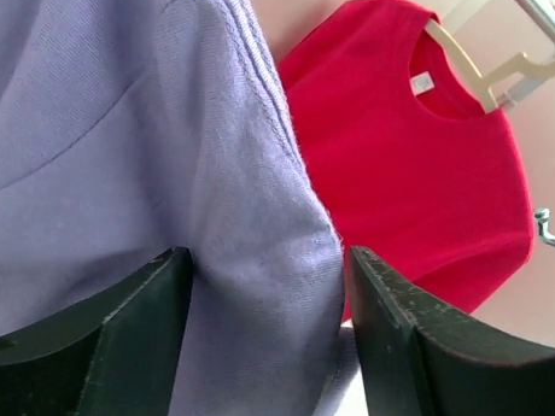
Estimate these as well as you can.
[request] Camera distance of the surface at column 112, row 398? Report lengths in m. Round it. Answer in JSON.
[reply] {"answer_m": 0.08}
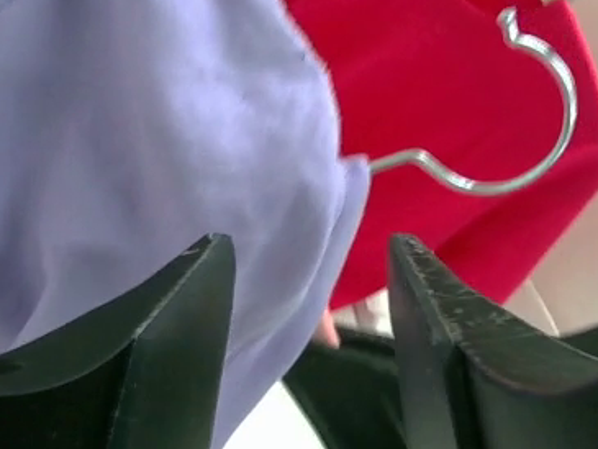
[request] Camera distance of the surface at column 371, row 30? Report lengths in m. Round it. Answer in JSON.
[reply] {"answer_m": 0.71}
